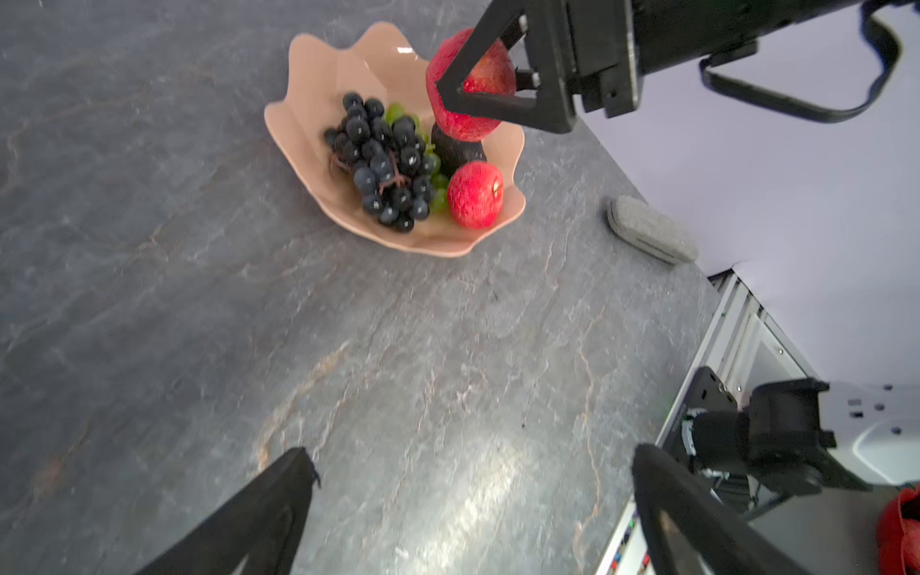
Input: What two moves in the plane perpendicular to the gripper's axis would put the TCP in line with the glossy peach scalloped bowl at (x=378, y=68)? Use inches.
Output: Shift 3.5 in left and 4.9 in up.
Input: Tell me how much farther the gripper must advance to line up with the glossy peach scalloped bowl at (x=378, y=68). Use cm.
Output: Roughly 35.6 cm ahead of the tips.
